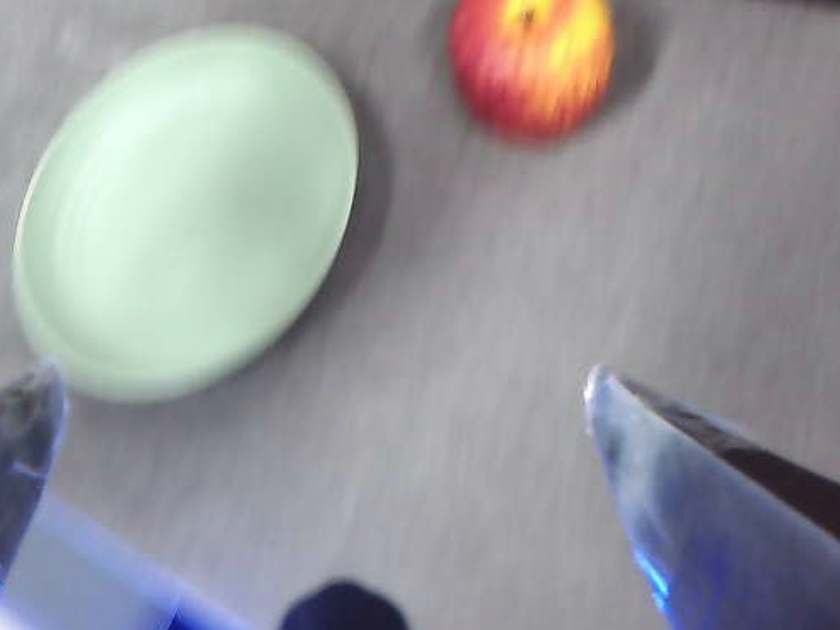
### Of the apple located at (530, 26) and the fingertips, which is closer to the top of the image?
the apple located at (530, 26)

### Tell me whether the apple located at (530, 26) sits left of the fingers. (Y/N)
N

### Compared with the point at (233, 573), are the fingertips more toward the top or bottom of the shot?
top

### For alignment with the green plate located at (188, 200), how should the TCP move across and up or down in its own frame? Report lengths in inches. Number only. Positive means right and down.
-3.2, 2.5

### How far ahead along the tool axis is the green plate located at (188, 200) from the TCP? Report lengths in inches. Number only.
11.7

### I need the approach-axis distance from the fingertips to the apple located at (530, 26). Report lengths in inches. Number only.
8.6

